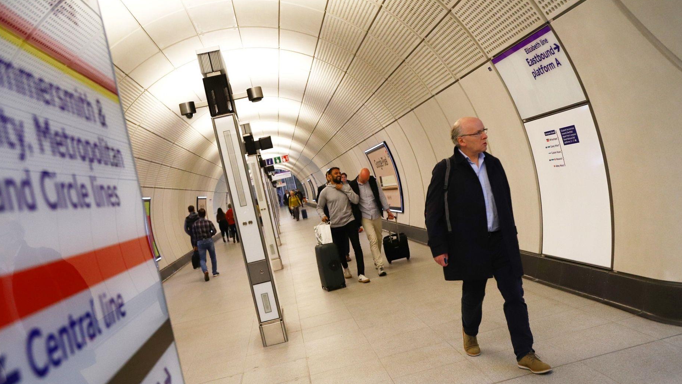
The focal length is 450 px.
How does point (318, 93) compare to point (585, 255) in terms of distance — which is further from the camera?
point (318, 93)

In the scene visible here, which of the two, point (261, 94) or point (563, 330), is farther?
point (261, 94)

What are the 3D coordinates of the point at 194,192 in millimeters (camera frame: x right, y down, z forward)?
(-7468, 30, 23019)

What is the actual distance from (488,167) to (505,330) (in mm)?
1879

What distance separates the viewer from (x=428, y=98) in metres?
8.72

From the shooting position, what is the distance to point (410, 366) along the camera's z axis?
409 cm

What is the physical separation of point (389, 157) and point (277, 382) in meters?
9.55

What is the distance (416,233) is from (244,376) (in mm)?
7854

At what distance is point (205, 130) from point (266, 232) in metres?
9.04

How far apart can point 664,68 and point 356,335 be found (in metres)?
3.97

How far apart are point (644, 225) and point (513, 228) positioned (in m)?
1.85

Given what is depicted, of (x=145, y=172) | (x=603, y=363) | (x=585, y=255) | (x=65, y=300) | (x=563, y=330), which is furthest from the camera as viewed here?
(x=145, y=172)

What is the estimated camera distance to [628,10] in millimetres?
3894

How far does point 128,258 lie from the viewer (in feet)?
4.01

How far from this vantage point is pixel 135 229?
1.31 metres

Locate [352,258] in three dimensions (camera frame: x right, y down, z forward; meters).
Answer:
(0.27, 1.58, 10.68)

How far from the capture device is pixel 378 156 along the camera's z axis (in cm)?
1445

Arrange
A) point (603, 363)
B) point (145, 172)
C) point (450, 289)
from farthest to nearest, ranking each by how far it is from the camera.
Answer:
point (145, 172)
point (450, 289)
point (603, 363)

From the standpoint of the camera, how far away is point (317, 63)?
36.9ft

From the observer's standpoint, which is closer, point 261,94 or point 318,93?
point 261,94

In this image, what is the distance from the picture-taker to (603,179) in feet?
16.4

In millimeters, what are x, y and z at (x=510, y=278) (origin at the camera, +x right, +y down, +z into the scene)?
(1372, 701, 3643)

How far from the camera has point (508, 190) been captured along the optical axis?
147 inches
